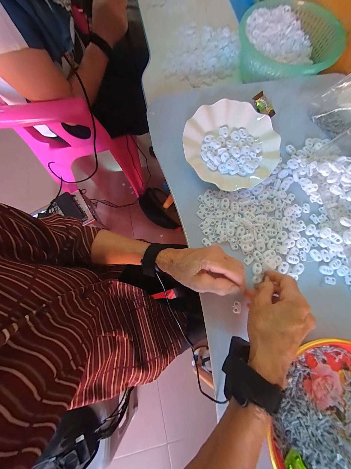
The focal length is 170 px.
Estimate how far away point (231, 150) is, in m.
0.312
